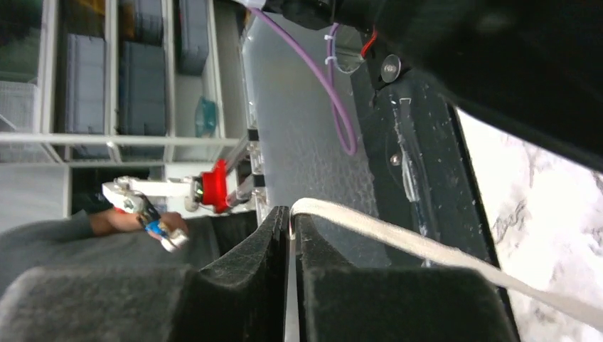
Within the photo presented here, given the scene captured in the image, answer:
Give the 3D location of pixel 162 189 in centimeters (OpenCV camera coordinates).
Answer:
(-40.7, 5.0, 88.9)

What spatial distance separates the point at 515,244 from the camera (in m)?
0.235

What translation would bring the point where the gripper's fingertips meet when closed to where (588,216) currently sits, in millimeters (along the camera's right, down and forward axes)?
(187, 9, 45)

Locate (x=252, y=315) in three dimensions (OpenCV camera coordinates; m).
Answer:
(-0.011, 0.030, 0.064)

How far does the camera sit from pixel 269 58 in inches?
27.34

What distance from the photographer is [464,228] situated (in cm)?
27.3

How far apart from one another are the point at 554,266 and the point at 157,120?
213.7cm

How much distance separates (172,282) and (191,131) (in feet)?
7.466

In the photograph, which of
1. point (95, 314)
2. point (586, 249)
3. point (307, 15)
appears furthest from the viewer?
point (307, 15)

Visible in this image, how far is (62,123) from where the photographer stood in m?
1.803

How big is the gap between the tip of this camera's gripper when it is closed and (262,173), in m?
0.621

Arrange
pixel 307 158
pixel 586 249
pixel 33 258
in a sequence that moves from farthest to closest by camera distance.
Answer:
pixel 33 258 → pixel 307 158 → pixel 586 249

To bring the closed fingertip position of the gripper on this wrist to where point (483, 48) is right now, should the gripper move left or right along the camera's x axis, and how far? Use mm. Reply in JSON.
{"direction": "right", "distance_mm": 30}

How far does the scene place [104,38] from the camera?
199.1 cm

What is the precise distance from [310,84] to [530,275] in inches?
15.90

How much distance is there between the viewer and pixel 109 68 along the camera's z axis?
1942 millimetres

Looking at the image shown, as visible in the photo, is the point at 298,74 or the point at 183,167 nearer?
the point at 298,74

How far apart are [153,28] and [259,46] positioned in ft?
5.810

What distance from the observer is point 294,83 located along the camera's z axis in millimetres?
576

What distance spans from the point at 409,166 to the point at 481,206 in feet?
0.283

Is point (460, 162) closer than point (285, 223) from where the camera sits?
No

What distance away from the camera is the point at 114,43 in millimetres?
1981

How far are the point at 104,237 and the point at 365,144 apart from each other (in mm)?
878

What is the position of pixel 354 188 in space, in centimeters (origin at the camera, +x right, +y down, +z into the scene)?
(6.9, 2.1, 41.9)

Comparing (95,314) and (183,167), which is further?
(183,167)

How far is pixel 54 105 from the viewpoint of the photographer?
1809 mm

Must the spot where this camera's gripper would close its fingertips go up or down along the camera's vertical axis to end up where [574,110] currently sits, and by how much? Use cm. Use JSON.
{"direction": "up", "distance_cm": 2.8}
